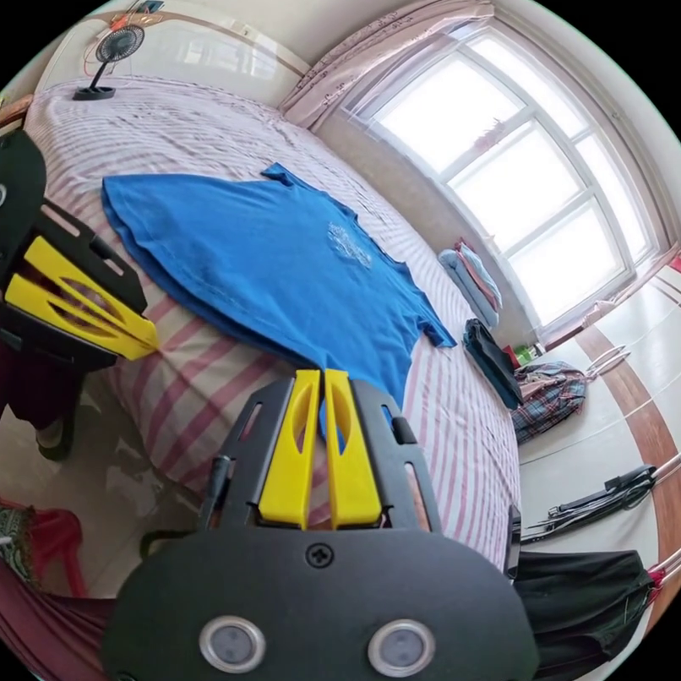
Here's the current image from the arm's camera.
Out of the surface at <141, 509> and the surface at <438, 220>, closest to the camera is the surface at <141, 509>.
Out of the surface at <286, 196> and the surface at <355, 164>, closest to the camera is the surface at <286, 196>.
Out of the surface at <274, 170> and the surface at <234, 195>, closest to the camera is the surface at <234, 195>.
